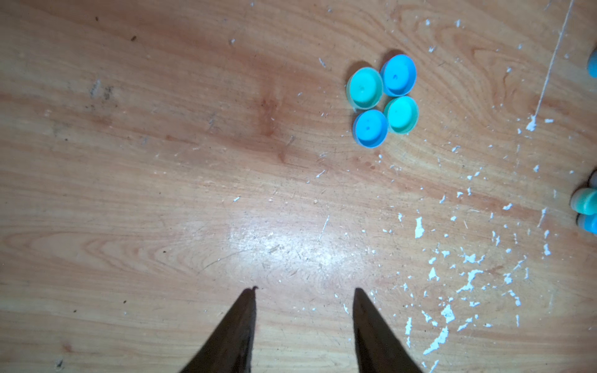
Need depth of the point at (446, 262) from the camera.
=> 21.1 cm
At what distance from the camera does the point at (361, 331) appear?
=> 7.7 cm
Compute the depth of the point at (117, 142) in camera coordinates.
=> 13.5 cm
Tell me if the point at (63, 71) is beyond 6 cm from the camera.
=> Yes
